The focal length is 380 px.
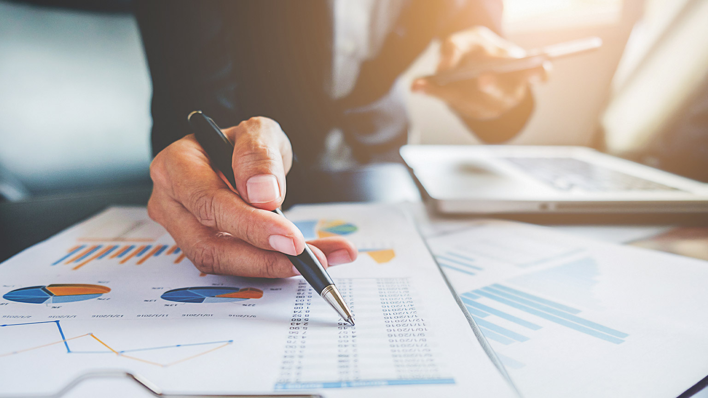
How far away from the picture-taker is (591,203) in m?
0.39

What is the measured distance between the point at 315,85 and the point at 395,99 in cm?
25

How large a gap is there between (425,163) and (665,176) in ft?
1.04

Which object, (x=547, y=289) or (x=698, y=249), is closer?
(x=547, y=289)

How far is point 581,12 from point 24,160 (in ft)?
5.79

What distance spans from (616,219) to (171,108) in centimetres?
51

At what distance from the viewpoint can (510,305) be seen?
24 centimetres

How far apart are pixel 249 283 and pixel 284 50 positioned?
1.42ft

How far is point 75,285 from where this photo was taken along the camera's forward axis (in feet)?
0.87

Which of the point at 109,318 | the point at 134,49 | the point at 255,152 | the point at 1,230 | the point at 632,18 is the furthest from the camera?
the point at 632,18

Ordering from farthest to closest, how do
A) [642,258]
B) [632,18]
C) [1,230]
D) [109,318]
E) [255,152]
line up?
1. [632,18]
2. [1,230]
3. [642,258]
4. [255,152]
5. [109,318]

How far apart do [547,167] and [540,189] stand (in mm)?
118

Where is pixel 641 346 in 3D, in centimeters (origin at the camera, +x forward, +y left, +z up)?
(20, -15, -8)

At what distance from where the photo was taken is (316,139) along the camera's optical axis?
0.69 meters

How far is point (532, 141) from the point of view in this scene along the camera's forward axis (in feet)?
5.36

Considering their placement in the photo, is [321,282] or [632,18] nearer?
[321,282]

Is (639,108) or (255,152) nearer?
(255,152)

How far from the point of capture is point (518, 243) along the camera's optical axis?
0.35m

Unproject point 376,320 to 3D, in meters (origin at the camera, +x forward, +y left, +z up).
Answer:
(0.22, -0.01, -0.07)

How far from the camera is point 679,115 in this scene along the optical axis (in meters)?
0.61

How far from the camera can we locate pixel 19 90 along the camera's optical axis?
0.67m

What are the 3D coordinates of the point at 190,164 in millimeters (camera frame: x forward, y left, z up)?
(280, 120, 26)

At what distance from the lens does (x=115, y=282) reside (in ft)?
0.89
